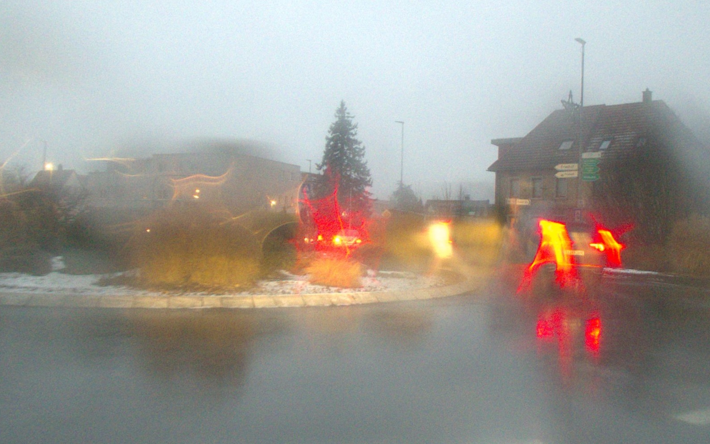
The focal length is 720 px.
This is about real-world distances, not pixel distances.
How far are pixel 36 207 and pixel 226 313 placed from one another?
722 cm

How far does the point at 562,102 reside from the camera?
27105 millimetres

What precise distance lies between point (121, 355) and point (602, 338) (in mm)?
11021

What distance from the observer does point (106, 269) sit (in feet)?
40.1

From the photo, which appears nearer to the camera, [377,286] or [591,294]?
[377,286]

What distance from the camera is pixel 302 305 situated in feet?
38.8

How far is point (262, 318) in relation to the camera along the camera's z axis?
11.8 m

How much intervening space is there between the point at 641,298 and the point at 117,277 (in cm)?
2226

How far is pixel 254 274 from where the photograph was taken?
1287 centimetres

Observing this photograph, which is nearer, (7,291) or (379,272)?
(7,291)

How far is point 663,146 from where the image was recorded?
109 ft

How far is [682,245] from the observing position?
25.0 m

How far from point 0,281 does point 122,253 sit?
2.05 metres

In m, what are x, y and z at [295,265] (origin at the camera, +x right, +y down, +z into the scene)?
(-1.17, 0.82, 14.30)

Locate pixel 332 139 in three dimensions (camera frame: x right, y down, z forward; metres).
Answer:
(-2.43, -8.62, 78.97)

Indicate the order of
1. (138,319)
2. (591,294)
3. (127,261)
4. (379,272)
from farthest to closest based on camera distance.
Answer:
(591,294), (379,272), (127,261), (138,319)

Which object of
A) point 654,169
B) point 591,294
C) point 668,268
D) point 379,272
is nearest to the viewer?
point 379,272

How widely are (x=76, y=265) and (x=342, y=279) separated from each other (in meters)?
4.91

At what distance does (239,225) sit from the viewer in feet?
40.9

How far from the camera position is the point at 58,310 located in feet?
35.6

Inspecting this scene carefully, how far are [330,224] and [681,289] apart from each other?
12628mm

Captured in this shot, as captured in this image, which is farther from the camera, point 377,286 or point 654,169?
point 654,169

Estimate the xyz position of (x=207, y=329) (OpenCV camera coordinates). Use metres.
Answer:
(-2.51, 1.74, 12.33)
